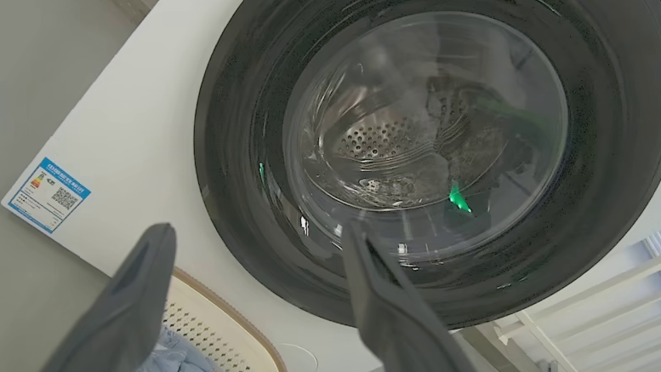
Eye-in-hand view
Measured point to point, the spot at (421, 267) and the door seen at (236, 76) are 12.7 inches apart.
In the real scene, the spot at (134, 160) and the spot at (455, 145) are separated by 14.5 inches, point to point.
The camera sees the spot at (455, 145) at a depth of 20.0 inches.
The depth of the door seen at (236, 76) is 14.9 inches.
